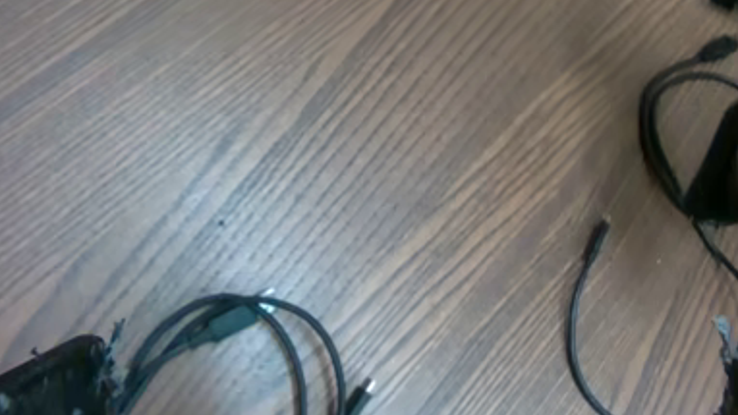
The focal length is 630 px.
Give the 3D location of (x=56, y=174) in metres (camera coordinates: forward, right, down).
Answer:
(0.355, -0.168, -0.019)

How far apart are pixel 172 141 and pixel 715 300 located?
379 millimetres

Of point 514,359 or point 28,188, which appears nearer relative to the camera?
point 28,188

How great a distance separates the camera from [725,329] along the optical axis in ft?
1.388

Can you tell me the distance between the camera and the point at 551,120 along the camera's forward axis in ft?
1.417

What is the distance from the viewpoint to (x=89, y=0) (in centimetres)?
37.9

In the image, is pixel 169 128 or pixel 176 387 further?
pixel 169 128

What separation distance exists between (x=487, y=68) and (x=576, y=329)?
0.185 meters

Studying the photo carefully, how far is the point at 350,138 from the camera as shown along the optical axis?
397 millimetres

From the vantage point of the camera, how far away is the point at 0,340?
1.094 ft

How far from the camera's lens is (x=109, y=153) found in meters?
0.364

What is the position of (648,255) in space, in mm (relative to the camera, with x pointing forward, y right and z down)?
(426, 195, 34)

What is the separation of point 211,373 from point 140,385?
3.5cm

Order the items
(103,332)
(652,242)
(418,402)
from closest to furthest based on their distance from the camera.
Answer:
1. (103,332)
2. (418,402)
3. (652,242)

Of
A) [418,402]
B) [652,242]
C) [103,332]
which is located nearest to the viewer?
[103,332]

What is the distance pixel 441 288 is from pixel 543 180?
0.106 m

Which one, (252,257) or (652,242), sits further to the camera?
(652,242)

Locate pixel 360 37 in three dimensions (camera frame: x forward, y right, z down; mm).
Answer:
(413, -5, -113)

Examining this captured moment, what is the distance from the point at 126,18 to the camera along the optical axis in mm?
382

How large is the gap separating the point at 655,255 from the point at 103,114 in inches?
14.45

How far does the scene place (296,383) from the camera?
35.9 cm

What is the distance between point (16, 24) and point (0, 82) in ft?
0.119

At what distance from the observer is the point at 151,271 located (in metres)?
0.355
